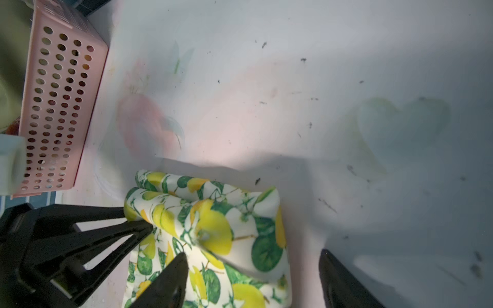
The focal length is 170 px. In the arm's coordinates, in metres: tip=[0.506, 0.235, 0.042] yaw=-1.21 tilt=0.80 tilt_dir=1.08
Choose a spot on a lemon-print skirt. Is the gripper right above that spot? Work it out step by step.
Lemon-print skirt: pixel (219, 222)
Where the gripper would land: (248, 260)
Offset right in the image ~ -0.007 m
Offset up in the image ~ 0.020 m
Image right, in the arm's axes = (cos(yaw), sin(yaw)) = (cos(-1.21), sin(-1.21)) = (0.353, -0.936)
Image up, in the arm's axes = (-sin(yaw), cos(yaw)) = (0.936, 0.353)
Move = offset right * image right + offset up * image up = -0.007 * (0.353, -0.936) + 0.020 * (0.936, 0.353) = (0.016, 0.014) m
Goal = tip + move = (0.506, 0.235) + (0.016, 0.014) = (0.522, 0.249) m
Distance to move = sqrt(0.016**2 + 0.014**2) = 0.021 m
Lined up (within 0.02 m)? 0.021 >= 0.02, so no
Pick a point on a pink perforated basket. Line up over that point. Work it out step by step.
Pink perforated basket: pixel (67, 47)
Where the gripper would land: (248, 260)
Offset right in the image ~ -0.312 m
Offset up in the image ~ 0.230 m
Image right, in the arm's axes = (cos(yaw), sin(yaw)) = (cos(-1.21), sin(-1.21)) = (0.353, -0.936)
Image up, in the arm's axes = (-sin(yaw), cos(yaw)) = (0.936, 0.353)
Move = offset right * image right + offset up * image up = -0.312 * (0.353, -0.936) + 0.230 * (0.936, 0.353) = (0.105, 0.373) m
Goal = tip + move = (0.506, 0.235) + (0.105, 0.373) = (0.611, 0.608) m
Distance to move = sqrt(0.105**2 + 0.373**2) = 0.387 m
Lined up to begin with (within 0.02 m)? 0.387 >= 0.02, so no
